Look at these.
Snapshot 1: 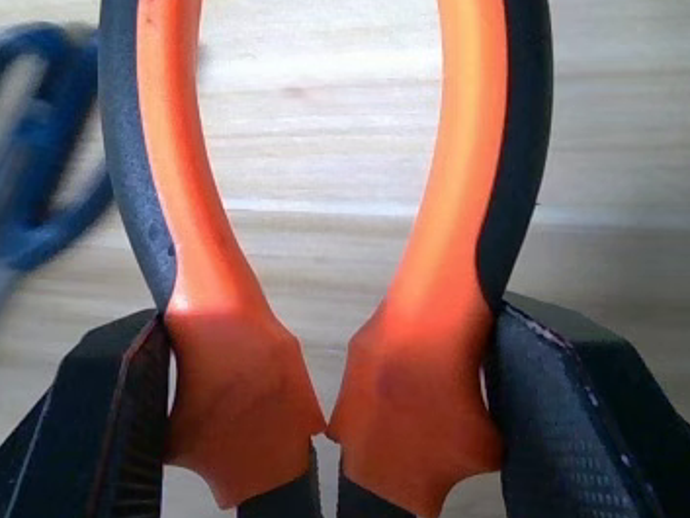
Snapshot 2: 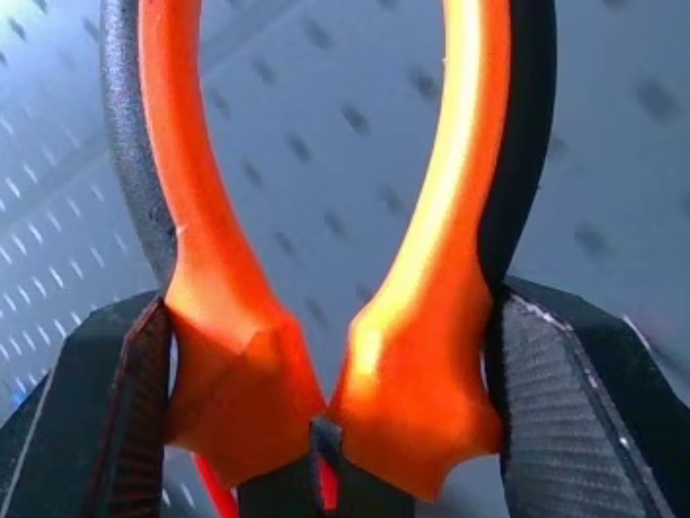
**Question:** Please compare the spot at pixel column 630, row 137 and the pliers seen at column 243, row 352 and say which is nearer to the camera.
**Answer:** Of the spot at pixel column 630, row 137 and the pliers seen at column 243, row 352, the camera is closer to the pliers seen at column 243, row 352.

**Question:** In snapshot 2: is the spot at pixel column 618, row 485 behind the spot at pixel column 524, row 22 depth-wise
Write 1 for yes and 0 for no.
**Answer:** 0

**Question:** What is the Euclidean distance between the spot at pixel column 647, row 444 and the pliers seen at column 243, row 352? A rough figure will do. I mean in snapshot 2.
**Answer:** The Euclidean distance from the spot at pixel column 647, row 444 to the pliers seen at column 243, row 352 measures 41 mm.

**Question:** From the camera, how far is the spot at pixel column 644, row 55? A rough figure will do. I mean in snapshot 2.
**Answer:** The estimated depth of the spot at pixel column 644, row 55 from the camera is 156 mm.

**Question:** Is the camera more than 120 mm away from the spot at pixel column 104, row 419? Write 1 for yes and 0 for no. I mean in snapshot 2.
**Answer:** 0

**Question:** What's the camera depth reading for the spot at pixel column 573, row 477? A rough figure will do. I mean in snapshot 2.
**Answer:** Seen from the camera, the spot at pixel column 573, row 477 lies at a depth of 75 mm.

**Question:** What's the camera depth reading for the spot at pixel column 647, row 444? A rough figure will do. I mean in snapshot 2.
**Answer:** The depth of the spot at pixel column 647, row 444 is 67 mm.

